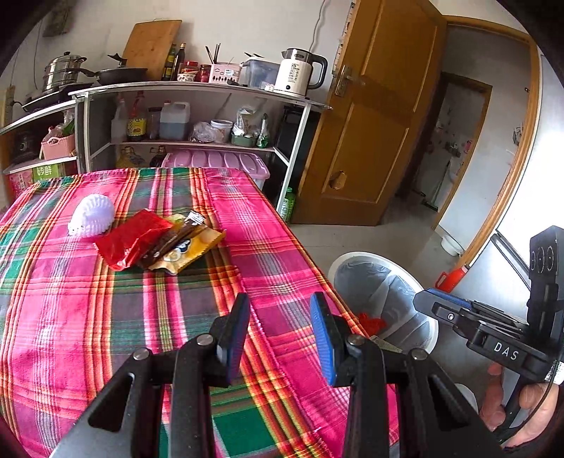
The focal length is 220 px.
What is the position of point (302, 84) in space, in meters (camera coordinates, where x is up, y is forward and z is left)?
(0.675, 0.741, -0.104)

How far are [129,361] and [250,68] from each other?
3.880ft

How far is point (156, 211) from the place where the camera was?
0.975 ft

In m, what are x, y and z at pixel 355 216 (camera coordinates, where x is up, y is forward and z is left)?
(0.182, 1.478, -0.552)

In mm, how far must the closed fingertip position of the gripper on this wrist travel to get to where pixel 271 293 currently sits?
105

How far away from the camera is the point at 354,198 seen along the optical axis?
136.3 cm

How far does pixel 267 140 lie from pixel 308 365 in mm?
1222

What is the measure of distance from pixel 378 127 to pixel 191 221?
49.21 inches

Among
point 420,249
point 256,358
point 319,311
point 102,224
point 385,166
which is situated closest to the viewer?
point 319,311

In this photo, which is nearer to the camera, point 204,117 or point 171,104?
point 171,104

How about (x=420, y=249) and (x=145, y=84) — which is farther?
(x=420, y=249)

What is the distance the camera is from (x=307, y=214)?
1.323m

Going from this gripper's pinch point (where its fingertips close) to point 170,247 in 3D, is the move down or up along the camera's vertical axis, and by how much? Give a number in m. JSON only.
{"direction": "up", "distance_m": 0.028}

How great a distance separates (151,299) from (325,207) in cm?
125.2

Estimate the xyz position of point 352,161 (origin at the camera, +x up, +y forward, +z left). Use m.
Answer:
(0.480, 1.169, -0.438)

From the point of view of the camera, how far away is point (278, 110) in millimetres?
1175

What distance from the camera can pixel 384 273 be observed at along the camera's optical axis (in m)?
0.427

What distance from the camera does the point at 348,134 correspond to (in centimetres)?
104.2

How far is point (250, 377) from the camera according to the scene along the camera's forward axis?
0.154 metres

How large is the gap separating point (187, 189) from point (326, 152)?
921 millimetres

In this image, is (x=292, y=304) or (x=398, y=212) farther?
(x=398, y=212)

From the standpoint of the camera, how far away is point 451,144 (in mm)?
2355

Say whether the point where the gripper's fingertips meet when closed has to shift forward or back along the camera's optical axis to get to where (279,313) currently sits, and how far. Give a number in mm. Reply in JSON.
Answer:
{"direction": "forward", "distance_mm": 84}

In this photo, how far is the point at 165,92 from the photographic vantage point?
865mm

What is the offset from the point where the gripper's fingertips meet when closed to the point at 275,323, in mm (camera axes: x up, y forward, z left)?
(-45, 73, 3)

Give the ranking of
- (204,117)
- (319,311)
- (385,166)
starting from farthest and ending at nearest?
(385,166)
(204,117)
(319,311)

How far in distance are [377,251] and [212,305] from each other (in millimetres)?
1375
